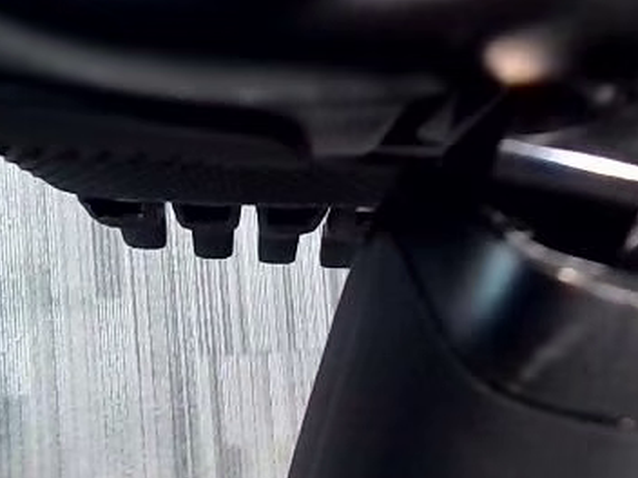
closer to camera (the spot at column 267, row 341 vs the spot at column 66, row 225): The spot at column 66, row 225.
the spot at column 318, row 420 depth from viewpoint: 6 cm.
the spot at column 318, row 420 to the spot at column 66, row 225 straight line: 56 cm.
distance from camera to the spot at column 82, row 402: 52 cm.
